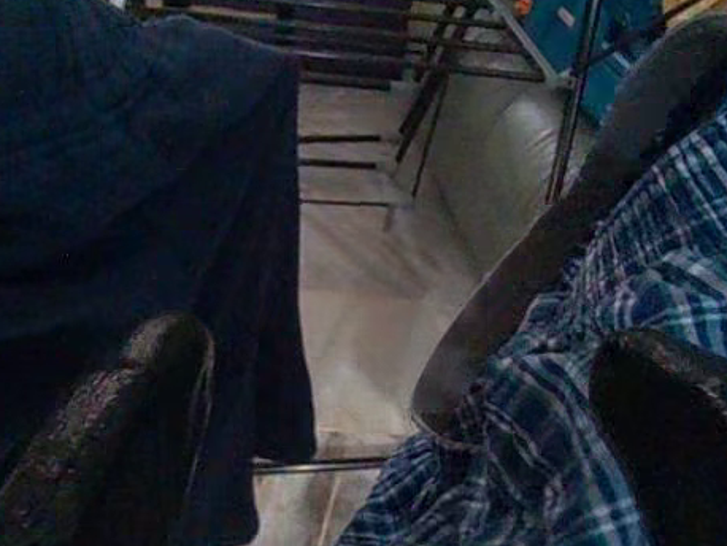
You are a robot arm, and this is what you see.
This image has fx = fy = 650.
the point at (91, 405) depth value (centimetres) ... 6.9
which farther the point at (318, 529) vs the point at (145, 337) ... point at (318, 529)
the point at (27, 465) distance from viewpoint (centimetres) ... 6.1
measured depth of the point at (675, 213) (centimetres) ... 22.3
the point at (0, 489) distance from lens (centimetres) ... 5.9
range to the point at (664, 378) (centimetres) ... 8.1
